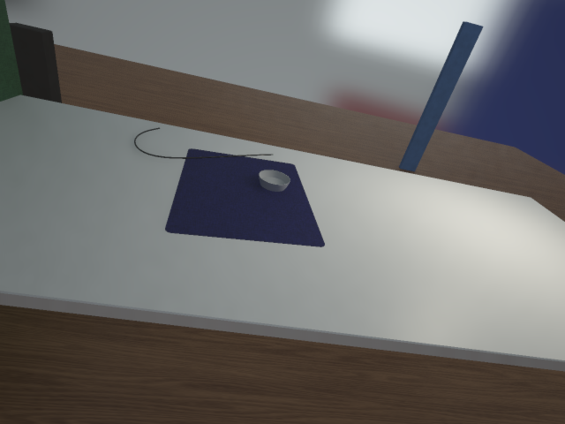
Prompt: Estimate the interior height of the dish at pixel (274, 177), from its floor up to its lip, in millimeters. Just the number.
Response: 19

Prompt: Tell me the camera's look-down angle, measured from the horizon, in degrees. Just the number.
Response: 31

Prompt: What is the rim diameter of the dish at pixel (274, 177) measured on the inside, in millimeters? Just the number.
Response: 87

